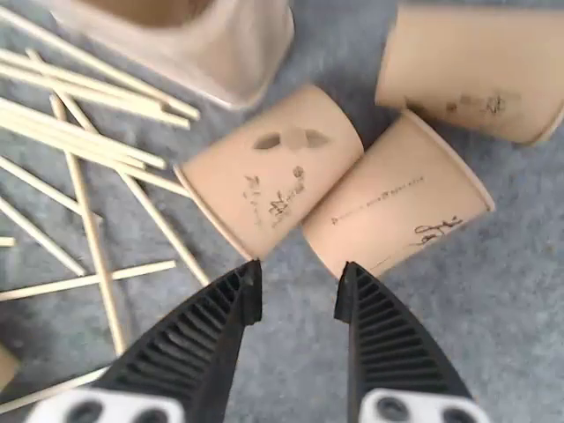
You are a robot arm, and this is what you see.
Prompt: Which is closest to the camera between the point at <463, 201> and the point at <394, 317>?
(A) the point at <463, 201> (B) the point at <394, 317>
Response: (B) the point at <394, 317>

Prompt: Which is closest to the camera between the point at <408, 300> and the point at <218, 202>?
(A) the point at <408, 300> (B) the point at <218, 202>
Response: (B) the point at <218, 202>

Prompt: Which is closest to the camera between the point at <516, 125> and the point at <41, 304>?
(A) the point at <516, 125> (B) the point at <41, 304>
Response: (A) the point at <516, 125>

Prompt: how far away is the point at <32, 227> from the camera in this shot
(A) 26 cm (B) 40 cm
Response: (A) 26 cm

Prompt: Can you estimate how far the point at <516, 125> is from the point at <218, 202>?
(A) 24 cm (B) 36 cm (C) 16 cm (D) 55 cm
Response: (C) 16 cm

